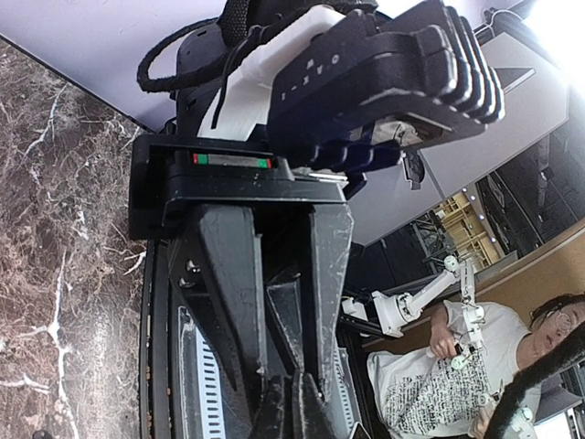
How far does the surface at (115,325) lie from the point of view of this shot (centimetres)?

About 33.0 cm.

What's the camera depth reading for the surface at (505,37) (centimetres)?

Estimated at 57.3 cm.

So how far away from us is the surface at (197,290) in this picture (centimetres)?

About 13.0 cm.

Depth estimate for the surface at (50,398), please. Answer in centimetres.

Its depth is about 21.8 cm.

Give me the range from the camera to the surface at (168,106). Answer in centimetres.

58.9 cm.

